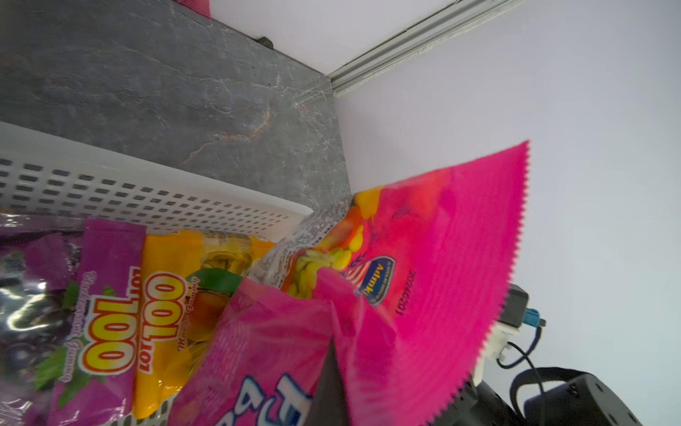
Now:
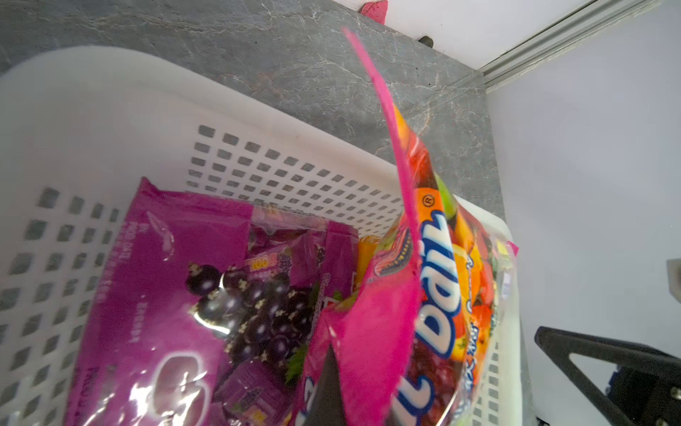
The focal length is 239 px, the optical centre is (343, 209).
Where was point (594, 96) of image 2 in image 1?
[401, 107]
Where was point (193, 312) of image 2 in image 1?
out of view
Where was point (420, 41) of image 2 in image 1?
[258, 41]
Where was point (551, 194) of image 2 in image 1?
[381, 183]
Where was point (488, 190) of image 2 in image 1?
[335, 181]
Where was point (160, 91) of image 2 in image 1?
out of view
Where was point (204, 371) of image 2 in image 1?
out of view
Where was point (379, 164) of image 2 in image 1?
[133, 164]
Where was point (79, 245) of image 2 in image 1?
out of view
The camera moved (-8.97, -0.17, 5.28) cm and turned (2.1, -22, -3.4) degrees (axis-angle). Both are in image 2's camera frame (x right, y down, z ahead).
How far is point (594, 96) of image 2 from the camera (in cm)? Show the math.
Same point in image 1: (401, 107)
Lens distortion: small
Corrected for the turn = (401, 107) rotated by (-2.1, 22, 3.4) degrees = (520, 105)
Disparity in x = 520 - 594 = -74 px
Pixels from centre = 520 - 343 = 177 px
Depth = (focal length * move right - pixels from centre * move ahead) / disparity = (239 * (-8.97) - 177 * 5.28) / (-74) = (-2143.83 - 934.56) / (-74) = -3078.39 / (-74) = 41.6 cm
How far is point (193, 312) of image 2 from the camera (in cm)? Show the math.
Same point in image 1: out of view, so can't triangulate
Estimated depth ~ 11.7 cm
